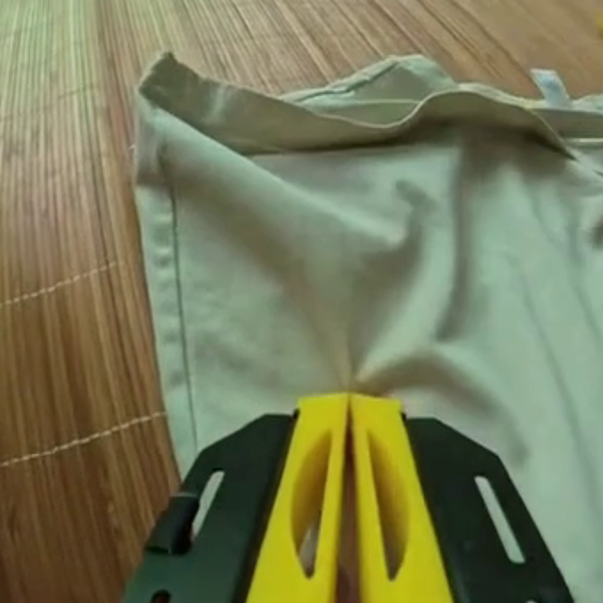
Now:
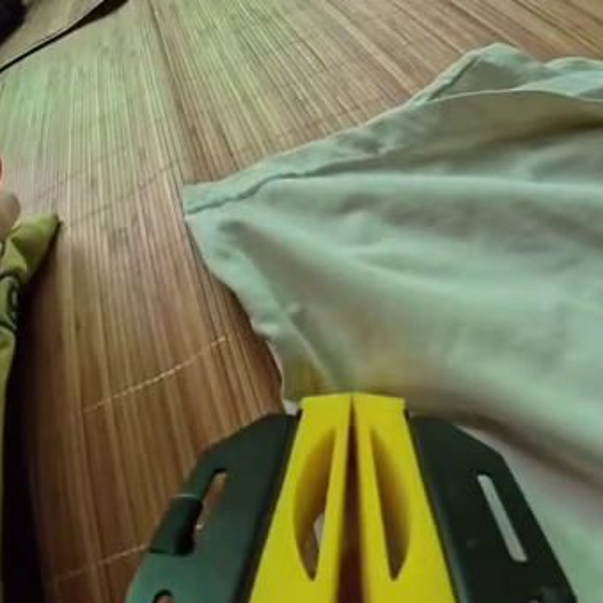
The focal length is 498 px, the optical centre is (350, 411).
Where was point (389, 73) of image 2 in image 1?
[310, 56]
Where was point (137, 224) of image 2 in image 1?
[36, 140]
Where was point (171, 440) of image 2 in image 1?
[44, 359]
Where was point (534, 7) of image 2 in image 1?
[456, 30]
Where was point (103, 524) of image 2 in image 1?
out of view
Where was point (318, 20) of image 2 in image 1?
out of view
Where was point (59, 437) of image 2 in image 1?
out of view
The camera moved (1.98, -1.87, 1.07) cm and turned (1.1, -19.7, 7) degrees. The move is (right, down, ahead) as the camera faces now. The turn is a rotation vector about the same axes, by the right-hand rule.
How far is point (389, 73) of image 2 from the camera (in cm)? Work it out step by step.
Same point in image 1: (310, 56)
Lens distortion: too large to triangulate
Depth by eye ≈ 29.6 cm
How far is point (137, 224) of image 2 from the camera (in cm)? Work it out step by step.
Same point in image 1: (36, 140)
Lens distortion: too large to triangulate
Depth by eye ≈ 26.9 cm
